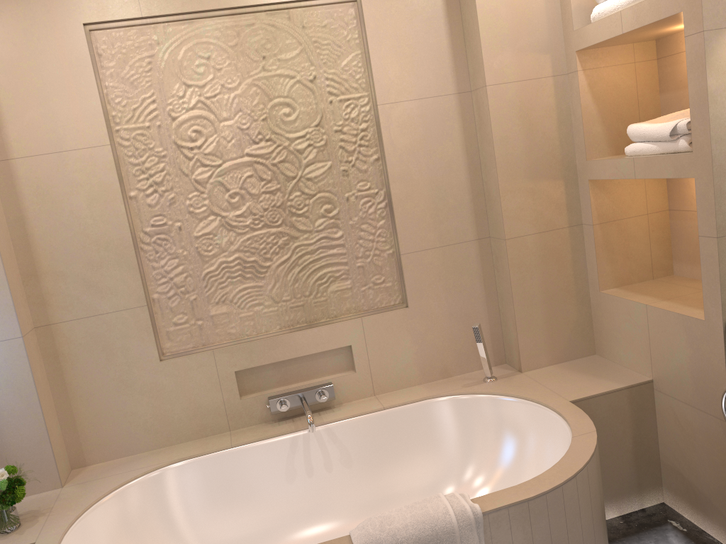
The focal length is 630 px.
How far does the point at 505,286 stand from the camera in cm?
276

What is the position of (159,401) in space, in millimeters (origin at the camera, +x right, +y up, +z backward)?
(-835, -530, -2577)

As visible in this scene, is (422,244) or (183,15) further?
(422,244)

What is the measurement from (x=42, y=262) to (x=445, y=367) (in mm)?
1727

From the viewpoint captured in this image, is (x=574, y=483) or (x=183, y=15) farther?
(x=183, y=15)

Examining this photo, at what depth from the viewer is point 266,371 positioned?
107 inches

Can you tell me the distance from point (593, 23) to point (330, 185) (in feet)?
3.94

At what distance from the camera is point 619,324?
2.63m

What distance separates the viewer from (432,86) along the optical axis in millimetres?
2667

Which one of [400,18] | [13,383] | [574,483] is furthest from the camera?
[400,18]

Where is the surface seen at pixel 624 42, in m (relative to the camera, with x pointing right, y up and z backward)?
(1.06, 0.93, -2.54)

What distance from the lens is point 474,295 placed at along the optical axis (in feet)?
9.31

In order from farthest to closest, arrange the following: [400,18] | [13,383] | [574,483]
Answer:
[400,18], [13,383], [574,483]

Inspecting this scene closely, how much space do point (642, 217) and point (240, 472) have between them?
6.57ft

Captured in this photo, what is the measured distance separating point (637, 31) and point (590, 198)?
0.68 m

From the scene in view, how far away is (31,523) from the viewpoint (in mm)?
2144

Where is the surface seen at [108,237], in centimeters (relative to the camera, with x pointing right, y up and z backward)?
(-99, 13, -245)

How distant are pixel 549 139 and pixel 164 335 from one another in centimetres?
180

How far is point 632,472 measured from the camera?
2.52 meters

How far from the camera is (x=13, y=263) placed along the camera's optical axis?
2.34m

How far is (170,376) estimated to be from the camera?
8.44 ft

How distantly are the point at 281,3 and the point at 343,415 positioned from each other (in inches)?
66.6

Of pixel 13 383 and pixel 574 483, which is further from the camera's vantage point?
pixel 13 383
